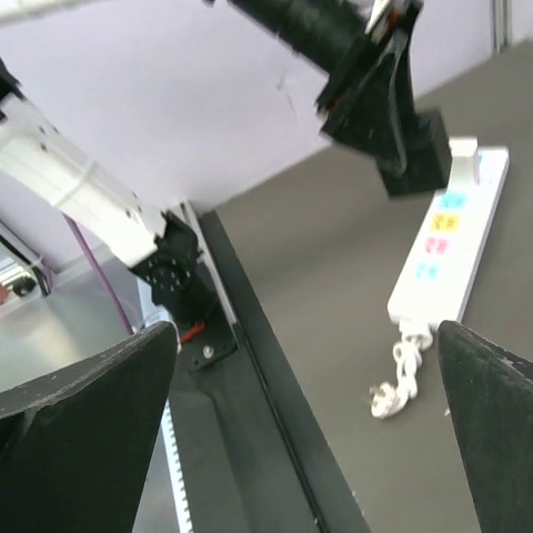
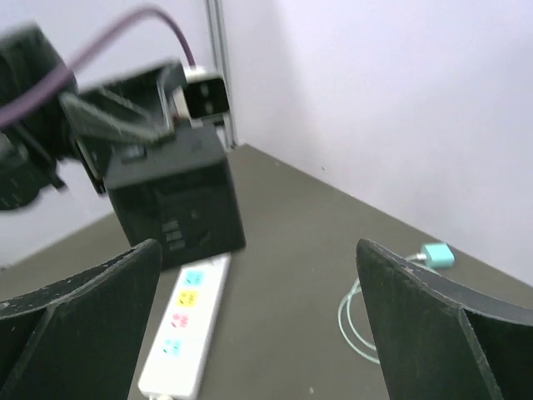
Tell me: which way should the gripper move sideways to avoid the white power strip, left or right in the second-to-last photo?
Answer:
Left.
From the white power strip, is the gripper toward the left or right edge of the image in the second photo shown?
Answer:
Right.
